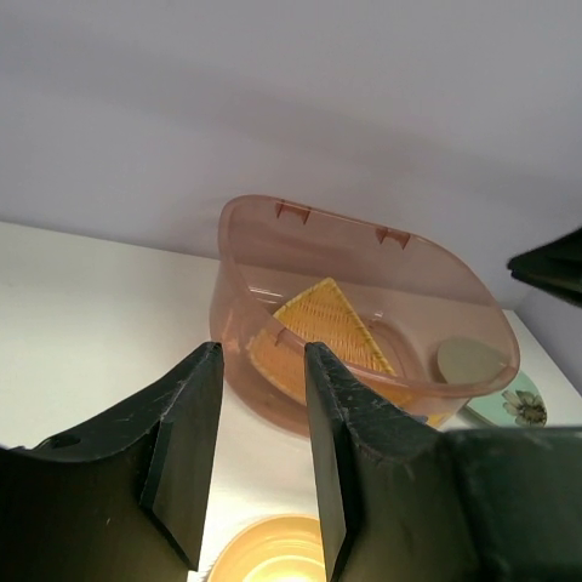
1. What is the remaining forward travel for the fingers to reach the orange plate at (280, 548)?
Something like 1.6 cm.
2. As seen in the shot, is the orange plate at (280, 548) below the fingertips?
Yes.
